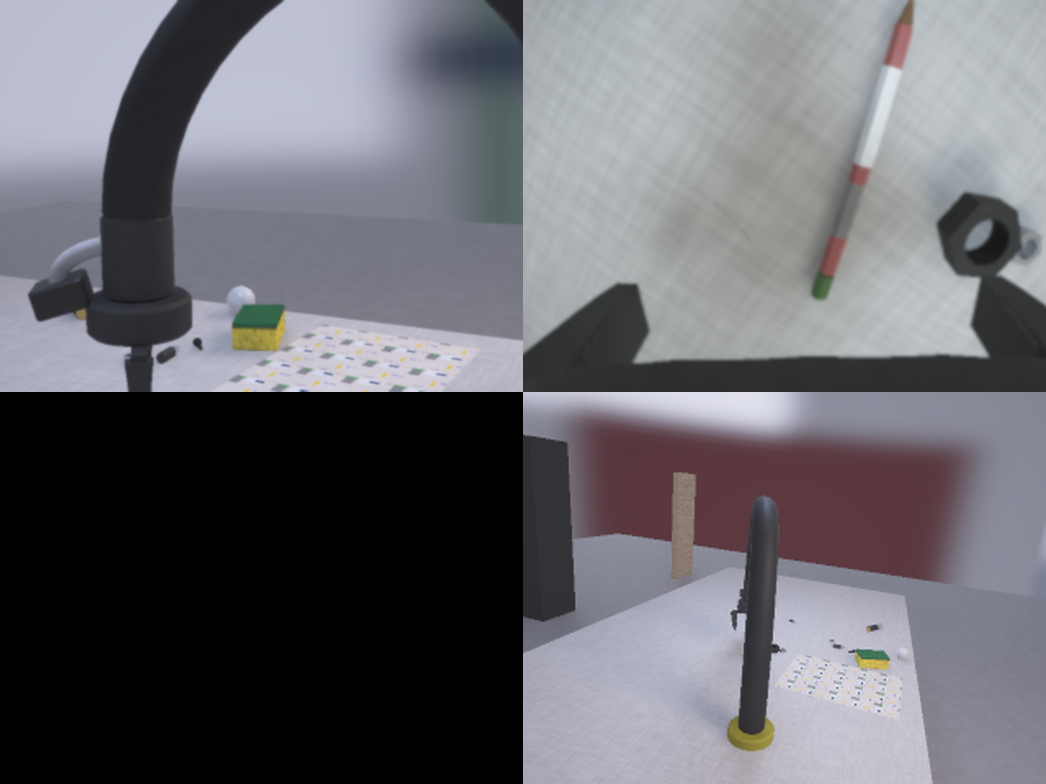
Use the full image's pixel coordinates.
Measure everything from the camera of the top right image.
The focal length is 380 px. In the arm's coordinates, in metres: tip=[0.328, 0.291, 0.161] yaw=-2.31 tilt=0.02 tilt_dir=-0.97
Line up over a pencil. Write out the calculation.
Pencil: at (864, 151)
Spot straight below the gripper: (807, 212)
Error right in the picture ≈ 0.023 m
Error up in the picture ≈ 0.027 m
Picture right, in the arm's axes = (cos(yaw), sin(yaw)) = (cos(-2.31), sin(-2.31)) = (-0.674, -0.739)
Picture up, in the arm's axes = (-sin(yaw), cos(yaw)) = (0.739, -0.674)
Move = error right × picture right + error up × picture up = 0.023 × (-0.674, -0.739) + 0.027 × (0.739, -0.674) = (0.004, -0.035) m
Goal = tip + move = (0.328, 0.291) + (0.004, -0.035) = (0.332, 0.256) m
Length of the move = √(0.004² + (-0.035)²) = 0.035 m
Already lined up (within 0.02 m)? 0.035 ≥ 0.02, so no
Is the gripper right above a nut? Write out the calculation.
Nut: at (994, 244)
Spot straight below the gripper: (807, 212)
Error right in the picture ≈ 0.083 m
Error up in the picture ≈ -0.015 m
Picture right, in the arm's axes = (cos(yaw), sin(yaw)) = (cos(-2.31), sin(-2.31)) = (-0.674, -0.739)
Picture up, in the arm's axes = (-sin(yaw), cos(yaw)) = (0.739, -0.674)
Move = error right × picture right + error up × picture up = 0.083 × (-0.674, -0.739) + (-0.015) × (0.739, -0.674) = (-0.067, -0.051) m
Goal = tip + move = (0.328, 0.291) + (-0.067, -0.051) = (0.261, 0.240) m
Length of the move = √((-0.067)² + (-0.051)²) = 0.084 m
Lined up (within 0.02 m)? 0.084 ≥ 0.02, so no
